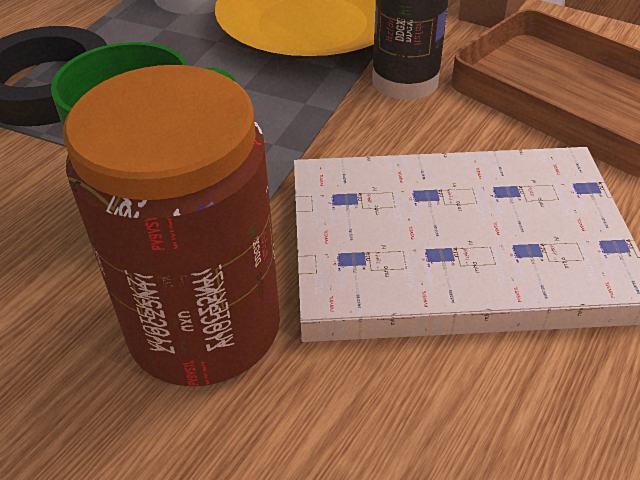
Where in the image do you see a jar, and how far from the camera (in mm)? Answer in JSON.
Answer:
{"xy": [178, 218], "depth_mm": 292}

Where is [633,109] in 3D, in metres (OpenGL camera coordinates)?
(0.245, 0.102, -0.552)

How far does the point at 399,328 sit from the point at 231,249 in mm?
127

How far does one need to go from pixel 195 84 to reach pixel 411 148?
0.241 m

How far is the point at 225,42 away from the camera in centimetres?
63.4

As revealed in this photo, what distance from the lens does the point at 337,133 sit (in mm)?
542

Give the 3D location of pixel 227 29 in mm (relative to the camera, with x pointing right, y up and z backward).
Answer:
(-79, 181, -607)

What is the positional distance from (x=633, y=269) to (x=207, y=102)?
0.875ft

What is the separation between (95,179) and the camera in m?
0.287

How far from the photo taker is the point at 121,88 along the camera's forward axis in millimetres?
320

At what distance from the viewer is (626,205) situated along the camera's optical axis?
18.94 inches

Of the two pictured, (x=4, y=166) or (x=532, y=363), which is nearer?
(x=532, y=363)

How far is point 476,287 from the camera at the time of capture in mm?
407

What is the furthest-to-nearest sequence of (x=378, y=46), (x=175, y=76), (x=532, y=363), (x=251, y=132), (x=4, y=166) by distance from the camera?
(x=378, y=46) > (x=4, y=166) > (x=532, y=363) > (x=175, y=76) > (x=251, y=132)

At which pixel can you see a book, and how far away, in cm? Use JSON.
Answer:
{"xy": [461, 245], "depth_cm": 43.0}

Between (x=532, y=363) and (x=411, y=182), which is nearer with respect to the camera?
(x=532, y=363)

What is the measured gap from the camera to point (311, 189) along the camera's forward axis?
46.8 centimetres

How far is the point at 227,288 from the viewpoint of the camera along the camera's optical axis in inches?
13.13

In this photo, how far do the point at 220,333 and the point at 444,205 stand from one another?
0.179m
